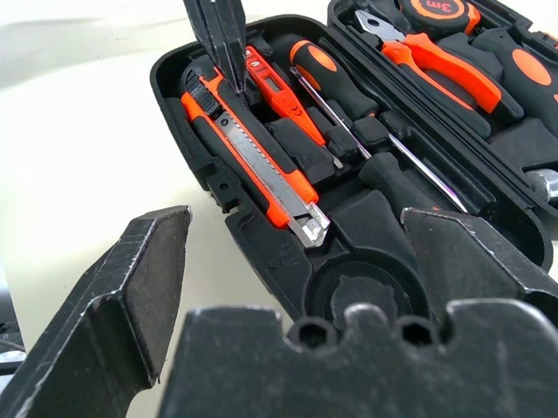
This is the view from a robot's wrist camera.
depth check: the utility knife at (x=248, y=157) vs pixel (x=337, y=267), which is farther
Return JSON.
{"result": "utility knife at (x=248, y=157)"}
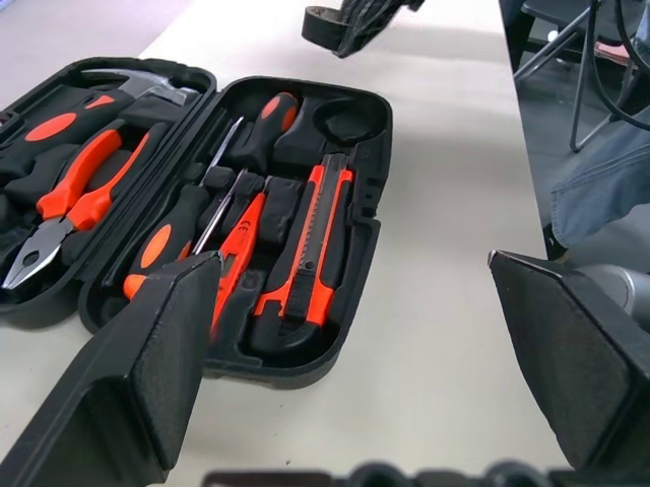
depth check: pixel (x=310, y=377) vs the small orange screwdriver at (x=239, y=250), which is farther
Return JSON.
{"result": "small orange screwdriver at (x=239, y=250)"}
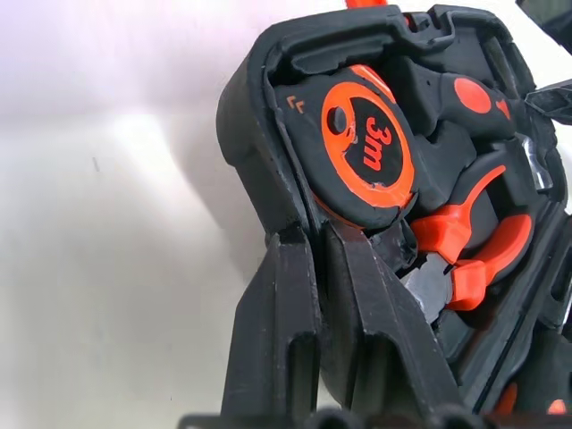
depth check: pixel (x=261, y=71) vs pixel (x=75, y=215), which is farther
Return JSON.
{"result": "pixel (x=75, y=215)"}
